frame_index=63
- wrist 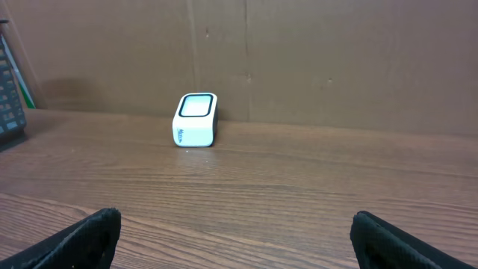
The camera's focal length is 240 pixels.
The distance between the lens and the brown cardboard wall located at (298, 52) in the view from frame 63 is 54.5 cm.
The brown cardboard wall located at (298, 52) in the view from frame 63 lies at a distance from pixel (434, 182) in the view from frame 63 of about 35.4 cm.
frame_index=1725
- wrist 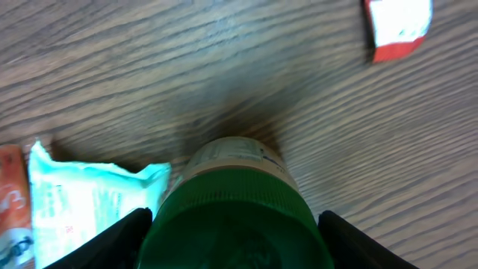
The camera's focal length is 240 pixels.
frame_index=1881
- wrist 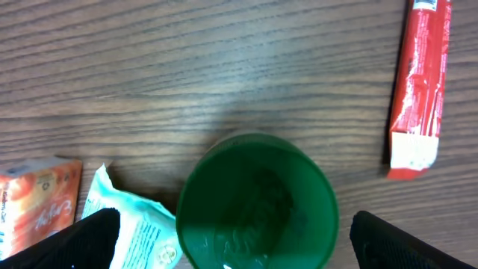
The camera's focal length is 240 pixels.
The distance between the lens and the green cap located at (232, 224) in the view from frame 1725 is 7.1 cm.
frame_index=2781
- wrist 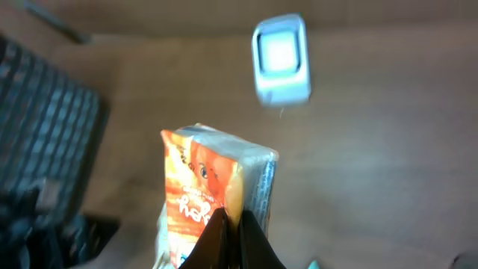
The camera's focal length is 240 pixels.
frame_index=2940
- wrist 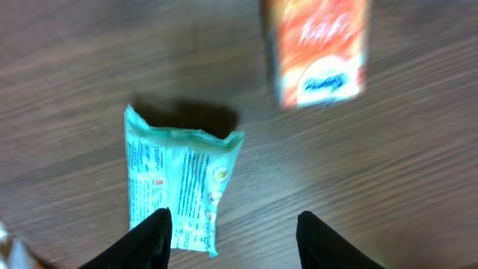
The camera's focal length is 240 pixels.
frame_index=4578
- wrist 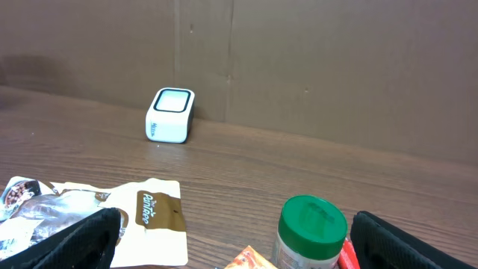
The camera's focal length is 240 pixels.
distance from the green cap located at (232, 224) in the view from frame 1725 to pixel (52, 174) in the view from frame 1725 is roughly 11.7 cm
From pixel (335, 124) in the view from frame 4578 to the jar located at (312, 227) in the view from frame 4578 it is 40.1 cm.
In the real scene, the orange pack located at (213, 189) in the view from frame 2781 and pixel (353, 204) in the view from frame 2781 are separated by 34.5 cm, point to point.
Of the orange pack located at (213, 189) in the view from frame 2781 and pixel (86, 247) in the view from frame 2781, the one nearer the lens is the orange pack located at (213, 189) in the view from frame 2781.
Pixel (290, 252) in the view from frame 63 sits 28.9 cm from the camera.
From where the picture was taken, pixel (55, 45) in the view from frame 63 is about 74.1 cm away.
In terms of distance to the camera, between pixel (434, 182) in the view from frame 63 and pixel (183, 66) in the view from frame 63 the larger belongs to pixel (183, 66) in the view from frame 63.
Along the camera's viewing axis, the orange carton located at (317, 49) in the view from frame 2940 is 13.8 cm out.
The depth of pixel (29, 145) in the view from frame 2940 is 17.4 cm.
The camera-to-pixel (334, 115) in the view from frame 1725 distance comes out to 15.1 cm.
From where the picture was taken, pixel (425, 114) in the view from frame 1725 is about 15.1 cm away.
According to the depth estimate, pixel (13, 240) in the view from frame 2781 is 29.4 cm from the camera.
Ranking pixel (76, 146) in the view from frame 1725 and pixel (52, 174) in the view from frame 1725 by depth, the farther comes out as pixel (76, 146) in the view from frame 1725.
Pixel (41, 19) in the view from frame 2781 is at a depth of 76.6 cm.
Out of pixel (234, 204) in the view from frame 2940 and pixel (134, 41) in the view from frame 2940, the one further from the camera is pixel (234, 204) in the view from frame 2940.
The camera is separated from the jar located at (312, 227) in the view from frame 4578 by 23.6 cm.
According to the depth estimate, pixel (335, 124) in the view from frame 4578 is 58.5 cm from the camera.
